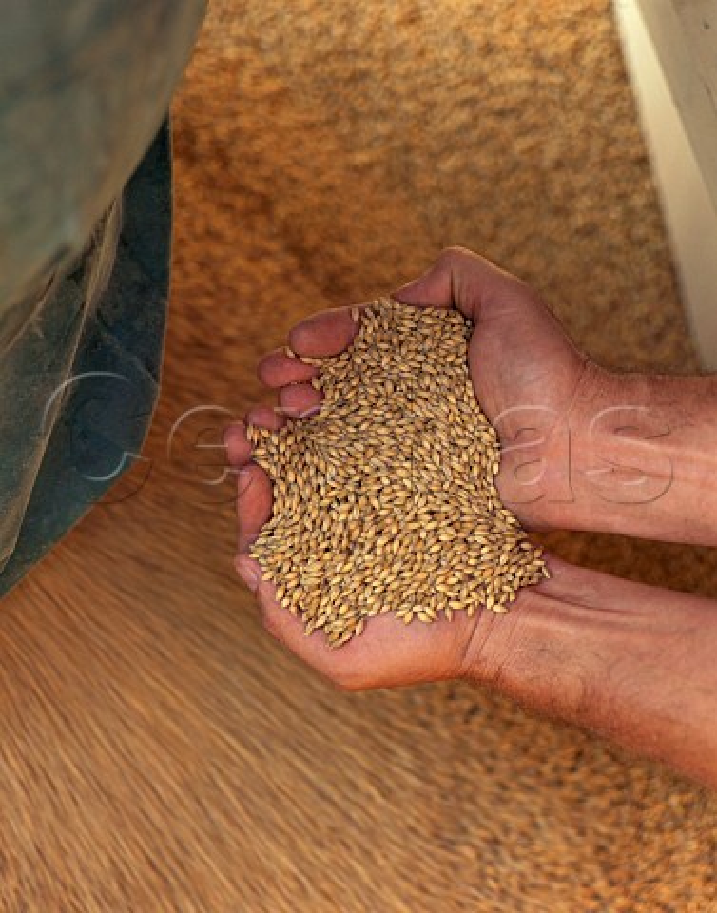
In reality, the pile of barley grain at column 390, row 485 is 13.5 cm wide.
